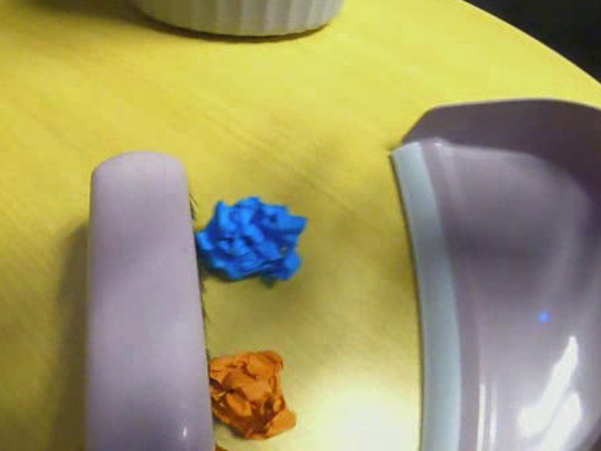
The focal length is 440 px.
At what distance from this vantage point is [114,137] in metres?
0.20

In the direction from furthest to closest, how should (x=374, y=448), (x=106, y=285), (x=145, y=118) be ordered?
(x=145, y=118), (x=374, y=448), (x=106, y=285)

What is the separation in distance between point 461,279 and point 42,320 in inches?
7.43

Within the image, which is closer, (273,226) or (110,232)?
(110,232)

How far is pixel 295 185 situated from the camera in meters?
0.20

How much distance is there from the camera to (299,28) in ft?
0.90

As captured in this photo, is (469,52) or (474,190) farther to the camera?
(469,52)

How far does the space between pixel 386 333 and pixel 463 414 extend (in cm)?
5.7

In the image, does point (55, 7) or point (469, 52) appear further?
point (469, 52)

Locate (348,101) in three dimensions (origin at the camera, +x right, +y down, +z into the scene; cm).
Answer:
(3.4, -8.4, 25.2)

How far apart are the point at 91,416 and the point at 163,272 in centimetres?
5.4

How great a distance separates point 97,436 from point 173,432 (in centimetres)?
2.2

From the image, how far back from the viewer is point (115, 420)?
97 millimetres

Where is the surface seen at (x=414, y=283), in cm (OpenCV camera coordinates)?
(5.4, 2.8, 19.3)

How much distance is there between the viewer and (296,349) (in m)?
0.16

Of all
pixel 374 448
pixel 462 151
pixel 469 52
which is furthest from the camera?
pixel 469 52

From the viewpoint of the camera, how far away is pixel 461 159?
24.4 cm

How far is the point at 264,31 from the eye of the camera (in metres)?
0.26

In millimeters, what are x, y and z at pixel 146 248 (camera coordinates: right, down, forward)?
(-48, 8, 128)

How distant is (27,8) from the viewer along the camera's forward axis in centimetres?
25.1

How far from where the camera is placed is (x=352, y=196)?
8.30 inches

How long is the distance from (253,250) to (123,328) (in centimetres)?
6.7

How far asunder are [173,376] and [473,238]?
0.558 ft
